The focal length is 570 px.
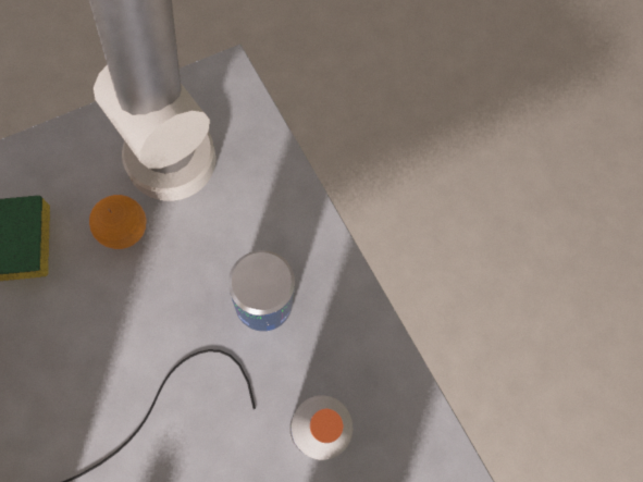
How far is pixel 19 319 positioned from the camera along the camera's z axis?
698 mm

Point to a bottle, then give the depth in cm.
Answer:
[321, 428], 51.8 cm

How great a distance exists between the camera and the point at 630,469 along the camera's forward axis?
1.43 meters

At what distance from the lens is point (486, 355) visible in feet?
4.90

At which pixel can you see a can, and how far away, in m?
[262, 289], 0.621 m

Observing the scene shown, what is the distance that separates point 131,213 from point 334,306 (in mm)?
282

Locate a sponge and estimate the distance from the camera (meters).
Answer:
(17,238), 0.698 meters

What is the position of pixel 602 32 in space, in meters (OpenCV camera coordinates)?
(0.908, -0.677, 1.871)

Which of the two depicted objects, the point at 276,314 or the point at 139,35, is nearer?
the point at 139,35

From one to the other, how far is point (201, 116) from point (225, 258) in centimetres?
19.4

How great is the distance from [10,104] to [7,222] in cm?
112.8

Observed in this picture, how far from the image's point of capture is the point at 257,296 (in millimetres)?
619

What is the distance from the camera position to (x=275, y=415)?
2.246 feet

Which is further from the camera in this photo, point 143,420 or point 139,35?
point 143,420

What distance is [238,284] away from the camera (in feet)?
2.04

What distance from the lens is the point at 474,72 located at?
1784 millimetres

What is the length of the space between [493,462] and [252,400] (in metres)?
0.95

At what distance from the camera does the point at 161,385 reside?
0.68 m

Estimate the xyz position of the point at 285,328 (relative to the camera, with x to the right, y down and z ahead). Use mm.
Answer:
(-46, 111, 720)
